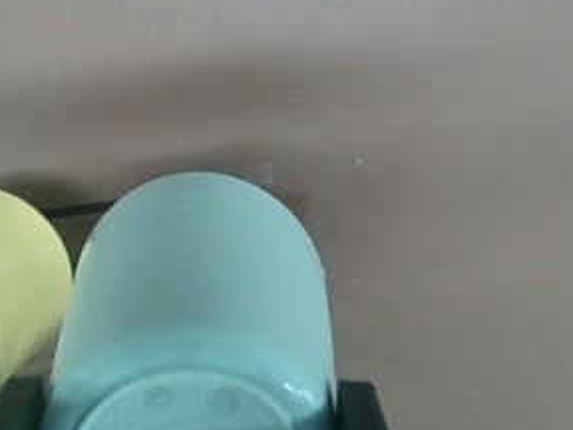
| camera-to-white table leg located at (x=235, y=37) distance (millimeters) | No white table leg in this image |
| viewer distance to the surface at (x=484, y=168) (millimeters) | 388 |
| the surface at (x=92, y=64) distance from the mint cup located at (x=186, y=385) (millimeters) | 262 |
